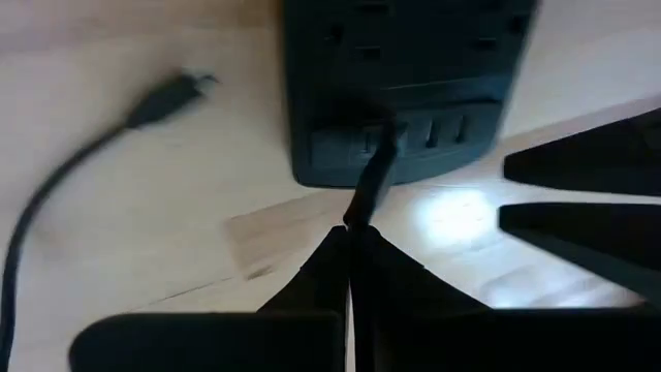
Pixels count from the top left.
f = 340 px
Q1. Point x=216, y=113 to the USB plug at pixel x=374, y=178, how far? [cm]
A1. around 7.3cm

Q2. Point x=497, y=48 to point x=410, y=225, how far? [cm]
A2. around 12.4cm

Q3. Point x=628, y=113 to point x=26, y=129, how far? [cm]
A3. around 33.2cm

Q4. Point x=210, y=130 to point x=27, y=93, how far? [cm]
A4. around 6.2cm

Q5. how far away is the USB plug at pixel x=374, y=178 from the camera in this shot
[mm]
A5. around 116mm

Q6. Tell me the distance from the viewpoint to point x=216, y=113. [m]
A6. around 0.140m

